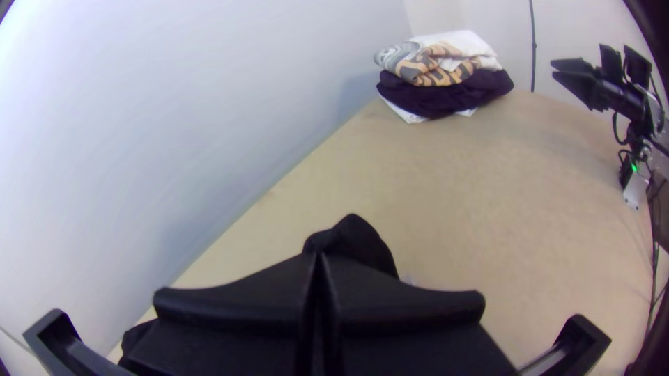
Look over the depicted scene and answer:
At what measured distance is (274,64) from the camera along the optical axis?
20.07 inches

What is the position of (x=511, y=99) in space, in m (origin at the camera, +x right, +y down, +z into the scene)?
(0.477, -0.228, 0.415)

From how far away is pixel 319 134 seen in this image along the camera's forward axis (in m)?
0.673

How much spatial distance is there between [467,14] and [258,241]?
1925 millimetres

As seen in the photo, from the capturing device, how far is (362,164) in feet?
1.413

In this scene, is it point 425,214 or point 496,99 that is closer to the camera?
point 425,214

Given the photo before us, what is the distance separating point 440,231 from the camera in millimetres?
285

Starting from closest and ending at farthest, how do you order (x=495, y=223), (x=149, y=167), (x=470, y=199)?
(x=495, y=223) < (x=470, y=199) < (x=149, y=167)

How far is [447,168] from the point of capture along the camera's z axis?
35.4 cm

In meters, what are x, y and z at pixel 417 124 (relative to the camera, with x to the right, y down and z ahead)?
(0.211, -0.144, 0.463)

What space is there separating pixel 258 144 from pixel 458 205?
45.0 centimetres

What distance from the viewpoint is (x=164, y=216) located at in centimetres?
44.8

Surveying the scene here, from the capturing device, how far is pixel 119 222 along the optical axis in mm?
376

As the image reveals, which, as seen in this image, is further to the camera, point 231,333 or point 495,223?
point 495,223

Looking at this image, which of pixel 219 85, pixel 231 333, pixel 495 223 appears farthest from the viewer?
pixel 219 85

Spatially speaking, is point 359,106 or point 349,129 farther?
point 359,106

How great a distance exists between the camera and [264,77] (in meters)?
0.507

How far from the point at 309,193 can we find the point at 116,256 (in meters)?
0.458

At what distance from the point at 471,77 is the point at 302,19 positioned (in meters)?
0.434

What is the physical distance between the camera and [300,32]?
516 mm

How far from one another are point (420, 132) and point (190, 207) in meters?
0.517

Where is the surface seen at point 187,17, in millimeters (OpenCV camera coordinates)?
(-260, -350, 332)

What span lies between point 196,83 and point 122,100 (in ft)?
0.518
